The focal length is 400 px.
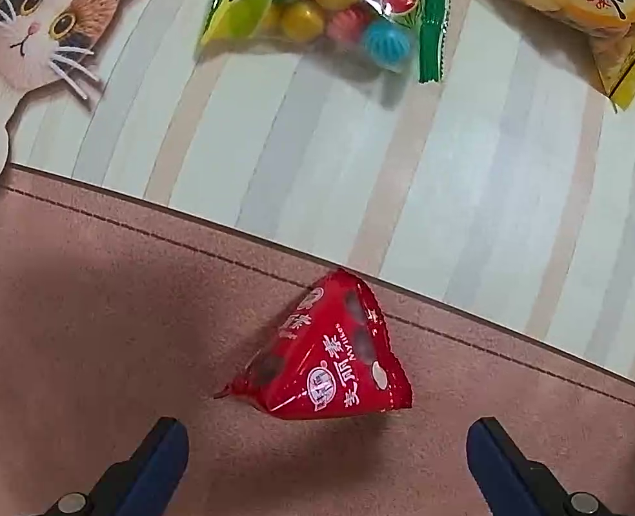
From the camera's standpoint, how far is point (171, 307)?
0.19 meters

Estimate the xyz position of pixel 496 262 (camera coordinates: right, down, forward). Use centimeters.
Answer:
(9.2, 0.0, 19.0)

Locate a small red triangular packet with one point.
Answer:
(330, 357)

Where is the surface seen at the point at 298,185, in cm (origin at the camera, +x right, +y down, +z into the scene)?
(-0.9, -3.5, 18.7)

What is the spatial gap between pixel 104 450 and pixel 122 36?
0.794 feet

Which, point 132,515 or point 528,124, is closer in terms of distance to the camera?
point 132,515

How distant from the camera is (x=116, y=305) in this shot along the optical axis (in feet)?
0.61

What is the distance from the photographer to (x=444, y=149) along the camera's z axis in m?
0.19

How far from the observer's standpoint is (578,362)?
19.2cm

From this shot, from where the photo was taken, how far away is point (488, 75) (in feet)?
0.61

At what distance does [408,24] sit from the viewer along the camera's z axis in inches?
6.27

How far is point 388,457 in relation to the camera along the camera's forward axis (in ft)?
0.63

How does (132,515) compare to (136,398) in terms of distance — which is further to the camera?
(136,398)

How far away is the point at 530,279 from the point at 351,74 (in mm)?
141

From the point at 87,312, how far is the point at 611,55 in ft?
1.09

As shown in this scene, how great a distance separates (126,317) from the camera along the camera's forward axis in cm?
18.8

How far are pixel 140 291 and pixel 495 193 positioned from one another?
0.19m
